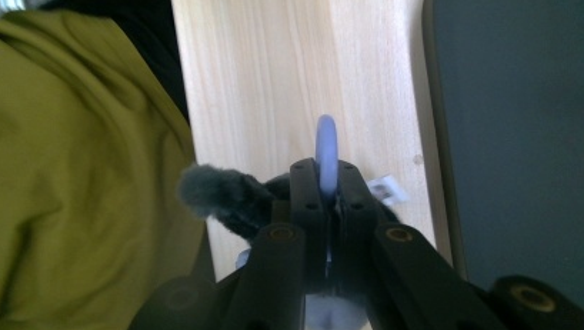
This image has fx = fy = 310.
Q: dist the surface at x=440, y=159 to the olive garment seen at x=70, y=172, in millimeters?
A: ~285 millimeters.
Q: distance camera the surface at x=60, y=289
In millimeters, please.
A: ~280 millimeters.
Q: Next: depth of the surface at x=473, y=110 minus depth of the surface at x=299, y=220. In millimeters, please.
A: ~109 millimeters.
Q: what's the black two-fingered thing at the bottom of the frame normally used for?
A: It's a gripper, used for grasping and holding objects.
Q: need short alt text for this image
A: Wrist-camera view of a black gripper over a pale wooden surface, between olive cloth and a dark grey panel.
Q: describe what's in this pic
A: A black gripper is closed around a pale purple-grey rounded piece above a light wood surface, with a dark fuzzy item behind it, olive fabric on the left and a dark panel on the right.
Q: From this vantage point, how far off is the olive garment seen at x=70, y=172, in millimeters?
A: ~257 millimeters.
